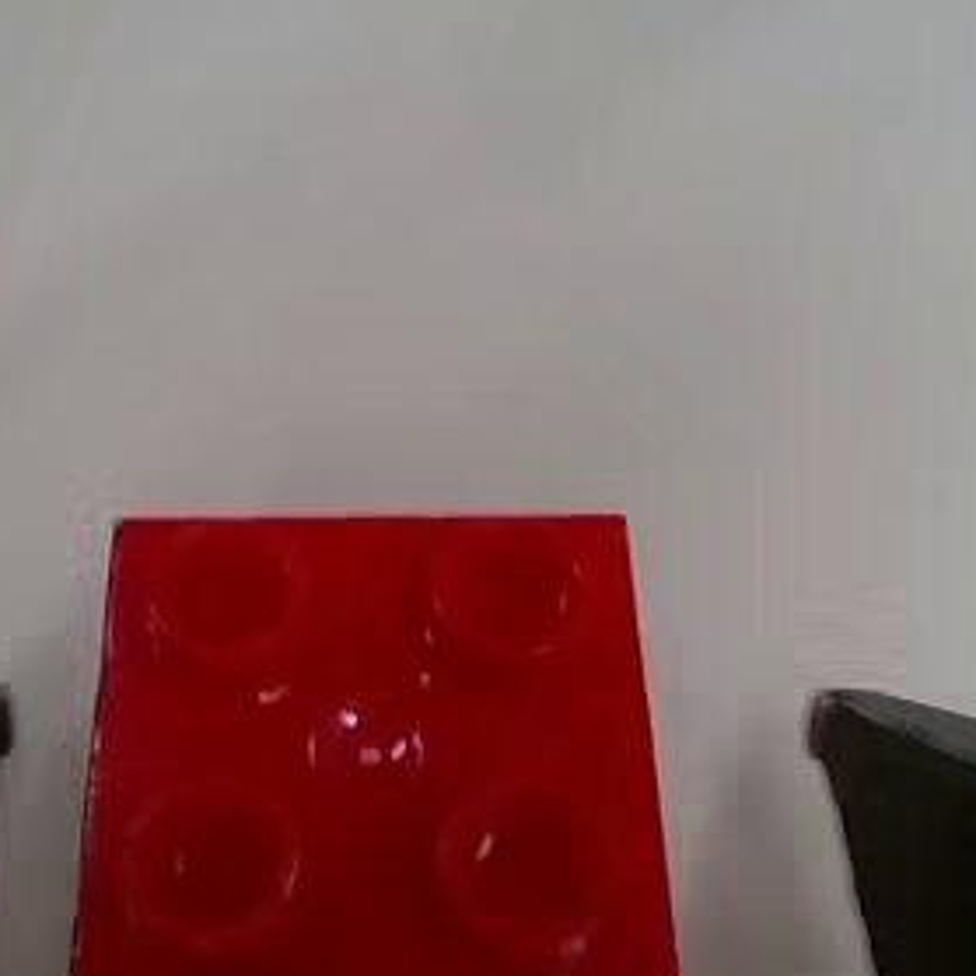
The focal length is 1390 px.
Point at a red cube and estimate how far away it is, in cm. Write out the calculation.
Pixel: (379, 813)
Opposite edges: (80, 839), (661, 834)
Span in the image = sqrt((661 - 80)^2 + (839 - 834)^2) = 581 px
Actual span ≈ 3.2 cm
Depth = focal length * actual span / span in the image = 1390 * 3.2 / 581 = 7.7 cm
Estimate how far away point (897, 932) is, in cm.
8.7
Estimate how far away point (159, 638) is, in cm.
8.2
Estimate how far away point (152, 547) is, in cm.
8.7
